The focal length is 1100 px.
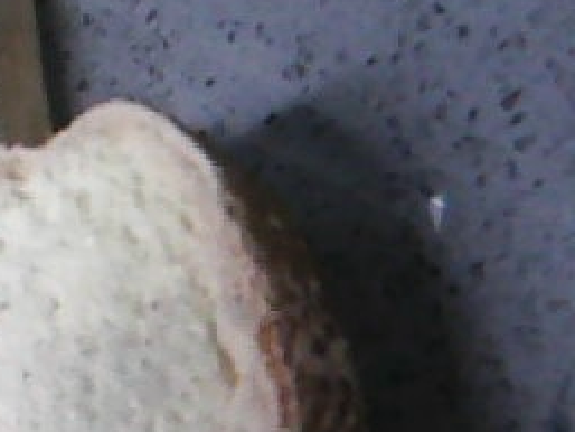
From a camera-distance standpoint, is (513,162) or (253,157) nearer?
(513,162)

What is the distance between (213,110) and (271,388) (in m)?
0.075

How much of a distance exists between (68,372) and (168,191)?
0.088 ft

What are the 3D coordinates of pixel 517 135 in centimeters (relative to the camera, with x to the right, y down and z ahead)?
(3.0, -1.0, 15.1)

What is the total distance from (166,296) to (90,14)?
9.6cm

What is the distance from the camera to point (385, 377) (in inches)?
5.94

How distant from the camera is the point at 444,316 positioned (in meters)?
0.149

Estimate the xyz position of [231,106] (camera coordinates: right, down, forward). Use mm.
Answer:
(-9, -18, 184)

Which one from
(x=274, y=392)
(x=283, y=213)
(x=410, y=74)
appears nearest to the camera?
(x=274, y=392)

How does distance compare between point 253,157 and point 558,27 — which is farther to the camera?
point 253,157

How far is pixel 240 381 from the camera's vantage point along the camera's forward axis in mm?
125

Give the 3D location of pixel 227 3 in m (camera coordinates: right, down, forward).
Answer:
(-0.011, -0.036, 0.192)

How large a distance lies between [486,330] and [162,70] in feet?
0.266

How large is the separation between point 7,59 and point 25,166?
56 mm

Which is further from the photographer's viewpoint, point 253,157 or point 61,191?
point 253,157

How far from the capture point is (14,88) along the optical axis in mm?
203

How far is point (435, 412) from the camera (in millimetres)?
145

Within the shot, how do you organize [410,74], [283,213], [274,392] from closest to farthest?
[274,392], [283,213], [410,74]

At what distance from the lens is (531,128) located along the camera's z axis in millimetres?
150

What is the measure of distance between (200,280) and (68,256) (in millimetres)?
24

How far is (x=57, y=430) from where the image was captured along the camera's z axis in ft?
0.451

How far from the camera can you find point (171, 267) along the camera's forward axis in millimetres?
136

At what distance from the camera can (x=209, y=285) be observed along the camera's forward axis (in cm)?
13.2
